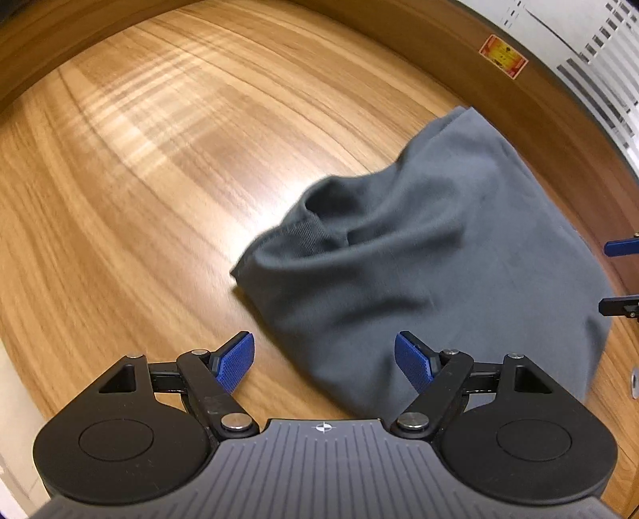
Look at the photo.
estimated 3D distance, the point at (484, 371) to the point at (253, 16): 0.519 m.
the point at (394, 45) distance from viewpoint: 0.371 m.
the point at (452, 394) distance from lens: 0.073 m.
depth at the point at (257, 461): 0.049 m.
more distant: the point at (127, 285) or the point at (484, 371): The point at (127, 285).
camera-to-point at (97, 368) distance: 0.142 m.
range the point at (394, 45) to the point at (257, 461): 0.513 m.
